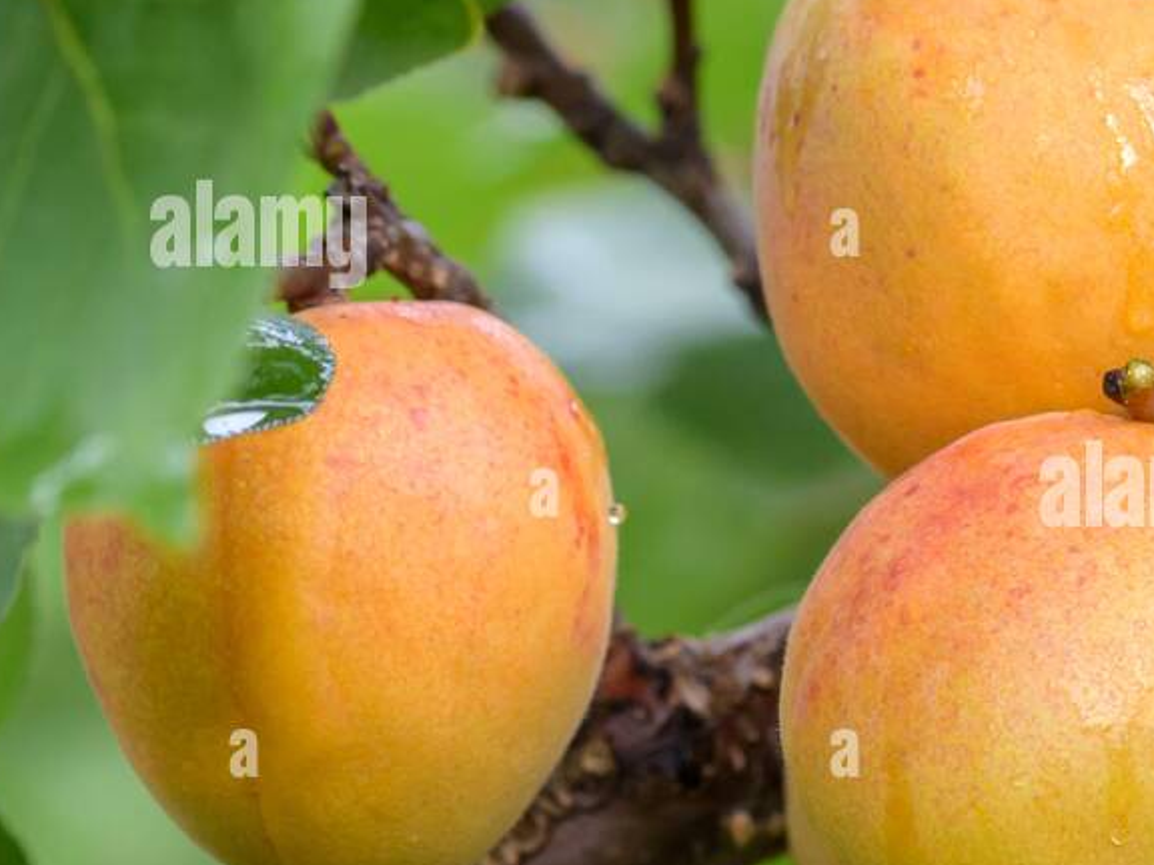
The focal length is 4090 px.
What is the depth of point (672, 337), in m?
0.468
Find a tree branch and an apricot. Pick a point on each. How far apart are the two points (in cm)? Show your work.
Tree branch: pixel (628, 133), depth ≈ 38.5 cm
Apricot: pixel (365, 615), depth ≈ 29.4 cm
Gap in the image plane ≈ 4.5 cm
Depth gap = 38.5 - 29.4 = 9.1 cm
Total distance = sqrt(gap in the image plane^2 + depth gap^2) = sqrt(4.5^2 + 9.1^2) = 10.2 cm
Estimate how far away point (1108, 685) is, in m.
0.280
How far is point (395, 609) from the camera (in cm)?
29.4
